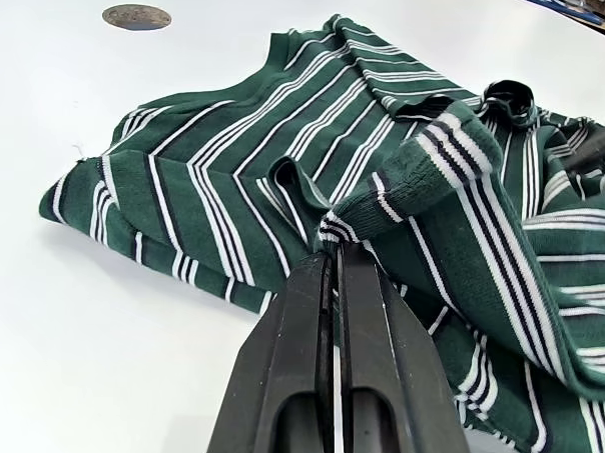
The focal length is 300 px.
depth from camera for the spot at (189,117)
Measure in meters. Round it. 0.19 meters
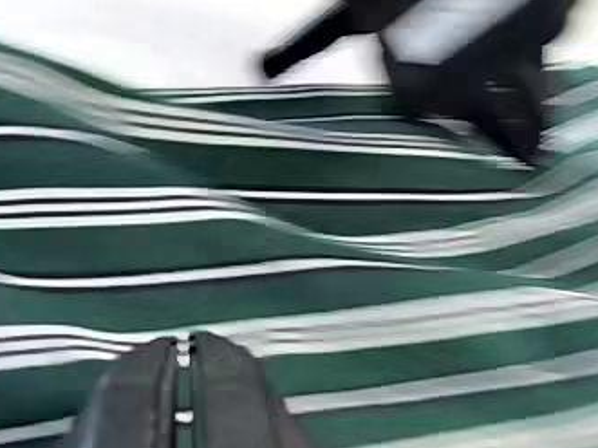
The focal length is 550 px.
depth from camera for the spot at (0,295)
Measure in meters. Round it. 0.14 meters
